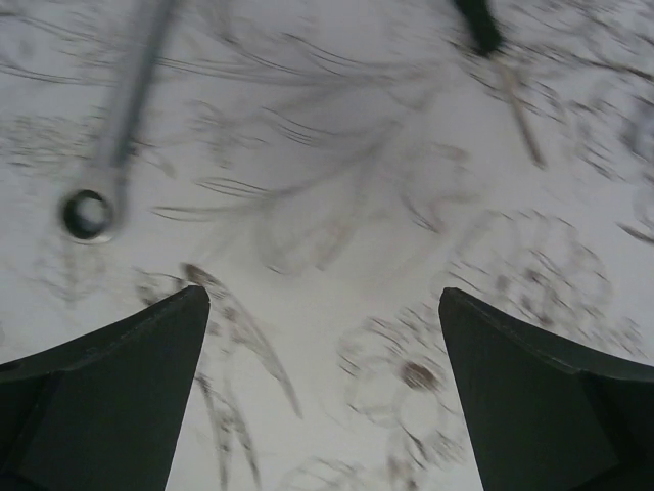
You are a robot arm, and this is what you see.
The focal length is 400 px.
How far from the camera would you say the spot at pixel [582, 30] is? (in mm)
It's 239 millimeters away.

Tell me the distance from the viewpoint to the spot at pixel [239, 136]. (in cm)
The depth is 22.5 centimeters.

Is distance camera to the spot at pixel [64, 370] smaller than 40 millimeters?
nope

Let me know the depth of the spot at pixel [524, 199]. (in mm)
Its depth is about 241 millimeters.

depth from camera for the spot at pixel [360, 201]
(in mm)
The depth is 232 millimeters.

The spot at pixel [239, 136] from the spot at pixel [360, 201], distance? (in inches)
Roughly 3.0 inches.

